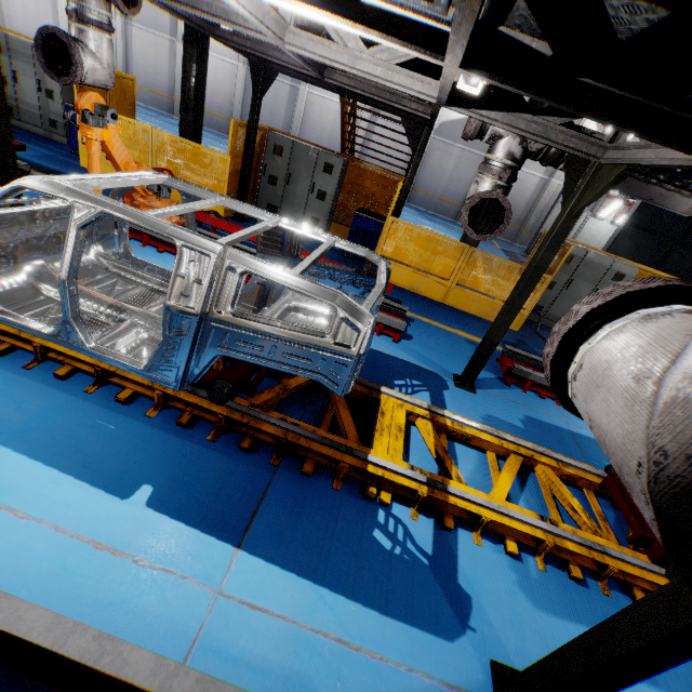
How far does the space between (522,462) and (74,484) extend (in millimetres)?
4666

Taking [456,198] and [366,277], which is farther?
[456,198]

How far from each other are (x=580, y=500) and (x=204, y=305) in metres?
4.82

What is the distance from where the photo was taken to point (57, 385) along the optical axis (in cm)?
334

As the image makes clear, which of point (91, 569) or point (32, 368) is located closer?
point (91, 569)

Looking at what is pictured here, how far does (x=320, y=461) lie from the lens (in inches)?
136

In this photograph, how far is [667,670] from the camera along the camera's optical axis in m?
2.87

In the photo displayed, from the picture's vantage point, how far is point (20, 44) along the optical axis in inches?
358

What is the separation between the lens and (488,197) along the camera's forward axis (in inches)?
166

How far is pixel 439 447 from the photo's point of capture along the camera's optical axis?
4.02m

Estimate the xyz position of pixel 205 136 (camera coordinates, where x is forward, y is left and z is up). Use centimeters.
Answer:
(2027, 820, 1225)

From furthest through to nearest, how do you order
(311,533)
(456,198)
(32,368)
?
(456,198)
(32,368)
(311,533)

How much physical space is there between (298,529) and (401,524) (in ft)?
3.22

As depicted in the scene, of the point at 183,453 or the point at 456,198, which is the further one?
the point at 456,198

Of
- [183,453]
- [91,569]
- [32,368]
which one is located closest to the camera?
[91,569]

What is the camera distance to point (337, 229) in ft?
34.2

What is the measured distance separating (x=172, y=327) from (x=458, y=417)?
3.48m

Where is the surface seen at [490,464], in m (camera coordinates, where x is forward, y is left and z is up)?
(4.20, -1.75, -1.44)

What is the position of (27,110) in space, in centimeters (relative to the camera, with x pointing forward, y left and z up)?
(987, 908, 671)

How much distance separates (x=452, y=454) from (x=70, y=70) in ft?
22.8

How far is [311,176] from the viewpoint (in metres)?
9.22

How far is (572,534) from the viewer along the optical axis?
3.42 metres

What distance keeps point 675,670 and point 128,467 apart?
4.87 metres
